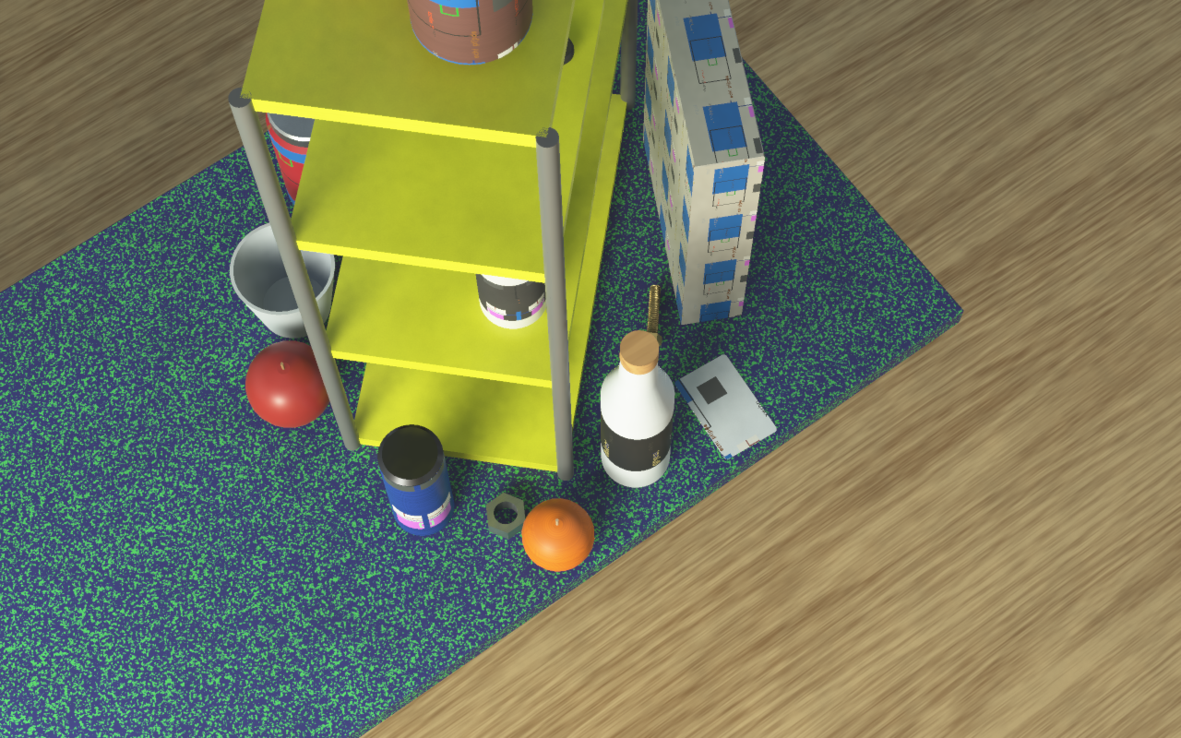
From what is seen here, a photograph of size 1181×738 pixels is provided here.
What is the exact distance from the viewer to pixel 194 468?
5.692ft

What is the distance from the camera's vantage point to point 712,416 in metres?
1.749

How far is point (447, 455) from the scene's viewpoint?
68.29 inches

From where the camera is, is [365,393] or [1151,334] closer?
[365,393]

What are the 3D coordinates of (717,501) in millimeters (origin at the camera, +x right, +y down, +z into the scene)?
(157, 164, 2465)

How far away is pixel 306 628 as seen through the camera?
1677mm

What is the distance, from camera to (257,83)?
1.212 metres

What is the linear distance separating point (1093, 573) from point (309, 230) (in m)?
1.362

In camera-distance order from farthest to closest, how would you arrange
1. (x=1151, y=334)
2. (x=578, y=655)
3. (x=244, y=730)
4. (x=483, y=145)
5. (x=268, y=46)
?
(x=1151, y=334), (x=578, y=655), (x=244, y=730), (x=483, y=145), (x=268, y=46)

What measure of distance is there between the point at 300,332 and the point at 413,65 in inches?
23.32

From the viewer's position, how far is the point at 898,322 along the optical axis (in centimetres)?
178.5

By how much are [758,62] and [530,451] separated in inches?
44.89

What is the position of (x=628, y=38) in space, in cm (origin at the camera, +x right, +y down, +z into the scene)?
(3.4, -29.2, 176.0)

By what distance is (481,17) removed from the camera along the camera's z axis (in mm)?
1163

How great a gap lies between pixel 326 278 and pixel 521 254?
1.439 ft

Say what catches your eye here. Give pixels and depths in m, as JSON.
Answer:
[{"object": "cup", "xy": [272, 284], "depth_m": 1.800}, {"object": "card", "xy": [725, 406], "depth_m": 1.753}]

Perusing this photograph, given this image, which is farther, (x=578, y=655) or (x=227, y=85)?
(x=227, y=85)

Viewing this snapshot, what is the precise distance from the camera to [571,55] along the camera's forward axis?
1.432m
